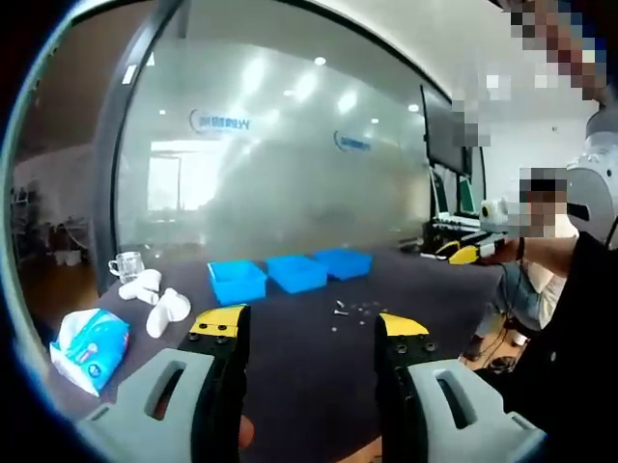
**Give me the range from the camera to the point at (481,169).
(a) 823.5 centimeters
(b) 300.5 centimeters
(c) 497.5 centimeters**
b

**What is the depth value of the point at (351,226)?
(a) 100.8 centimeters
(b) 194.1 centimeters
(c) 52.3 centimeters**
a

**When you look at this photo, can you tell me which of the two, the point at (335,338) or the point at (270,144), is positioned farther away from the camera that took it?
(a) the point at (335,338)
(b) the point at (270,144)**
b

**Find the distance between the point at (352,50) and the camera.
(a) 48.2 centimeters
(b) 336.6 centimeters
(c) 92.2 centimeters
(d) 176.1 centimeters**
c

